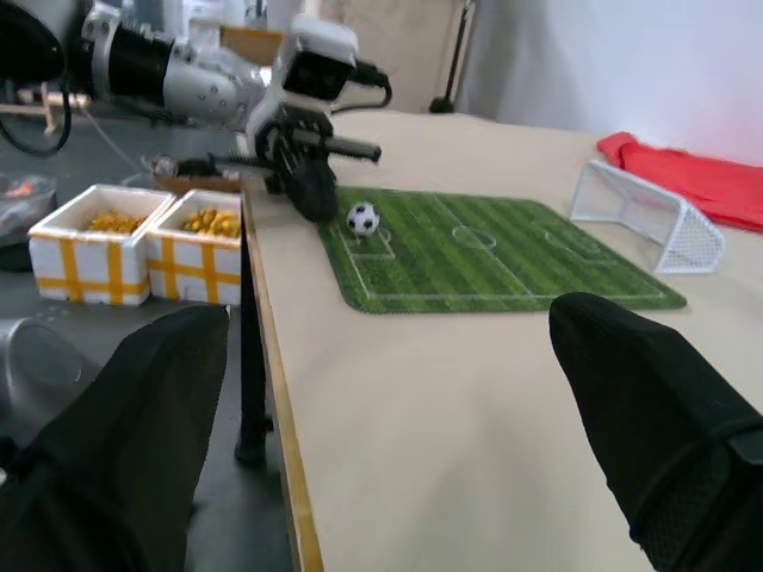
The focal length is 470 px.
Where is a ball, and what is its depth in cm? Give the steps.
Location: (364, 218)
Endpoints: (347, 219), (379, 219)
Span in the image = 379 - 347 = 32 px
True span ≈ 2.2 cm
Distance from the camera = focal length · true span / span in the image = 470 · 2.2 / 32 = 32.3 cm
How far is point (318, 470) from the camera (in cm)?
15.6
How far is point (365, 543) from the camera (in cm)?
13.5
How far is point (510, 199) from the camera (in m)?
0.464
